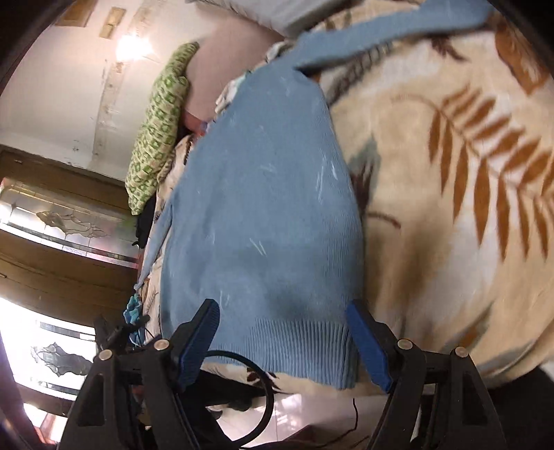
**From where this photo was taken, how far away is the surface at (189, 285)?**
12.6 in.

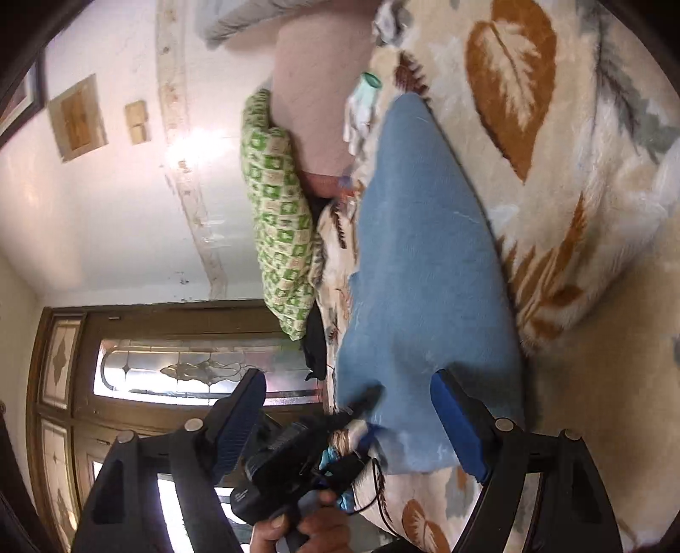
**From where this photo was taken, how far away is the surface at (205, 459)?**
2.4 in.

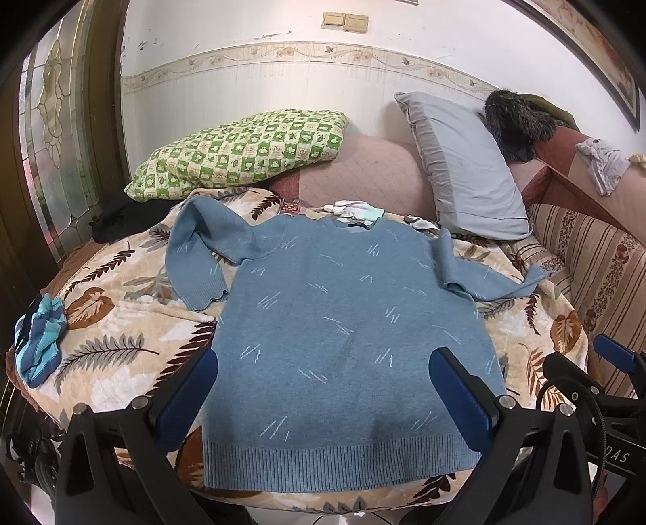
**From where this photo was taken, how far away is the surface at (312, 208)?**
29.5 in.

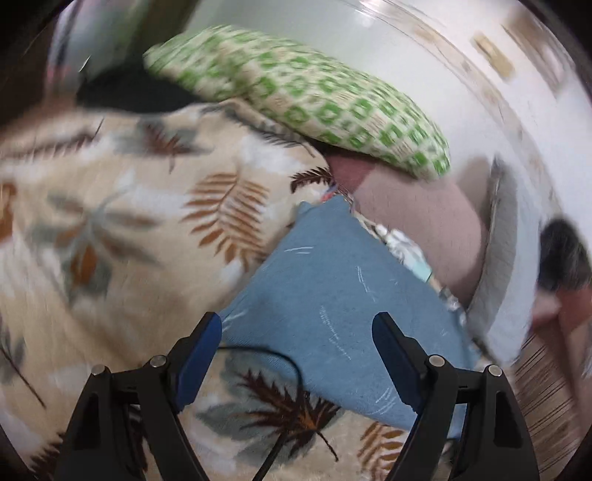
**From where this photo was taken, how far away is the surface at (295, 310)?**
9.0 in.

